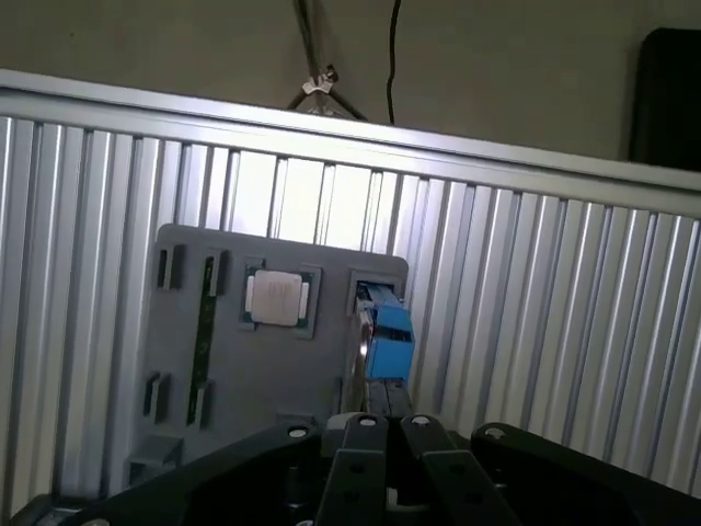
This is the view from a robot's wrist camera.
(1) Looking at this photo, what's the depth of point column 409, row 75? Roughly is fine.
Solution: 113 centimeters
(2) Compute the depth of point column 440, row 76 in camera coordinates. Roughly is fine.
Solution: 113 centimeters
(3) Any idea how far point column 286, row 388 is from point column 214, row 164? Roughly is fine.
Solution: 19 centimeters
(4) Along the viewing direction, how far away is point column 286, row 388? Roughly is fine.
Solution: 36 centimeters
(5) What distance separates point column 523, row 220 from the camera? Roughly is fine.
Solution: 36 centimeters
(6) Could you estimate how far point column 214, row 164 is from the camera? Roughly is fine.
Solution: 35 centimeters
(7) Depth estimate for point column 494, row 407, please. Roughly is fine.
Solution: 38 centimeters
